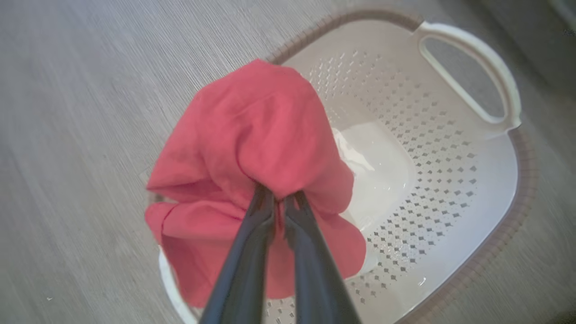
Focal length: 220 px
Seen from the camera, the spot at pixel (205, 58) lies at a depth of 15 inches.
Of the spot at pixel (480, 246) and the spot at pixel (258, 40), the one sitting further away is the spot at pixel (258, 40).
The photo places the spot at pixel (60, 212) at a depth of 15 inches.
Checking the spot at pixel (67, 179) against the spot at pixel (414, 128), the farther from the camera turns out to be the spot at pixel (67, 179).
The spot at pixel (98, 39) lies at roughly 16 inches from the camera.
